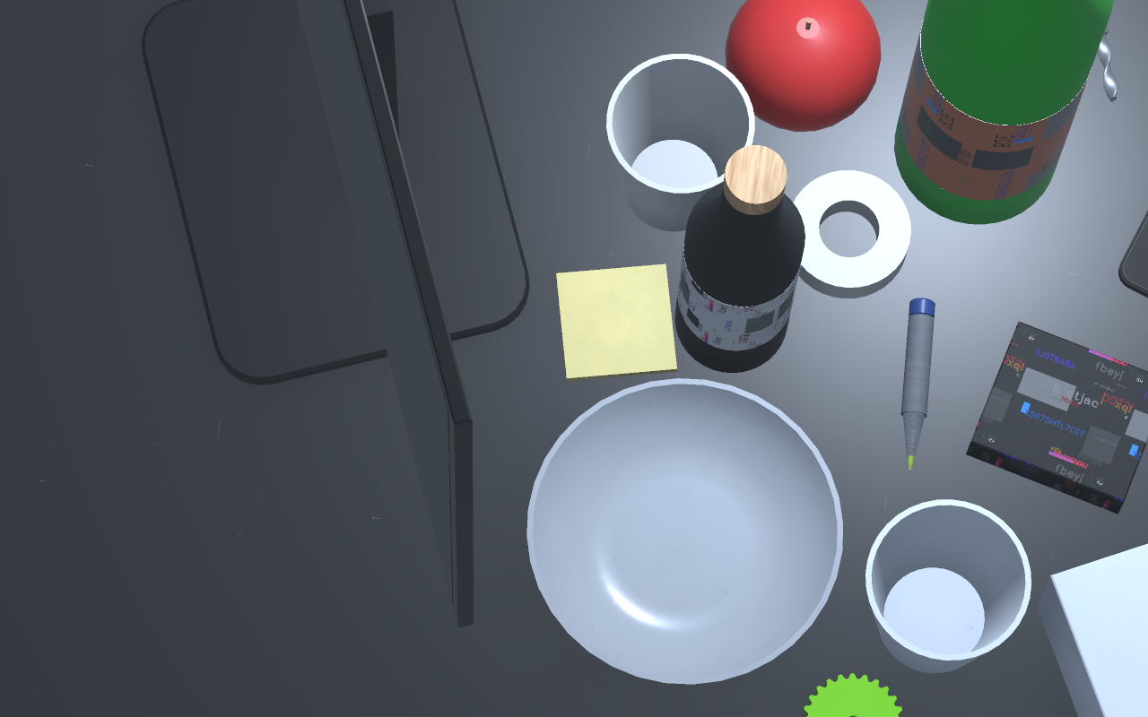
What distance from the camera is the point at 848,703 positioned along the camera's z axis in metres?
2.393

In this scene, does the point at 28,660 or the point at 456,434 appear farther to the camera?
the point at 28,660

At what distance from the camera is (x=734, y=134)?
95.73 inches

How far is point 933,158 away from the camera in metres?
2.417

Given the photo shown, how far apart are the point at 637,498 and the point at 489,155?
20.3cm

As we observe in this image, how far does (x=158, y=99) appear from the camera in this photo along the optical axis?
2483 millimetres

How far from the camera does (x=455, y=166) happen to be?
2476mm

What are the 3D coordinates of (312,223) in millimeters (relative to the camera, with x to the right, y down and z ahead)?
(-138, -71, 2465)

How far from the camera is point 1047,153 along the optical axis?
7.885ft

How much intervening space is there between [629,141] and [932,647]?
0.311 meters

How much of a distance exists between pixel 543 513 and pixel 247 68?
296 millimetres

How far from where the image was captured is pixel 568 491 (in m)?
2.418

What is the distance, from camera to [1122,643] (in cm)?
235.0

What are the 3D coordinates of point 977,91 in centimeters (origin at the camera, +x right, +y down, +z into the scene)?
(19.9, -13.2, 230.1)

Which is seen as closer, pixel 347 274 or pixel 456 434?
pixel 456 434

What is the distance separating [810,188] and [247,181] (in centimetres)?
29.9

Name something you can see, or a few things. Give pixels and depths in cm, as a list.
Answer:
- monitor [300,219]: 246.5 cm
- marker [917,372]: 244.3 cm
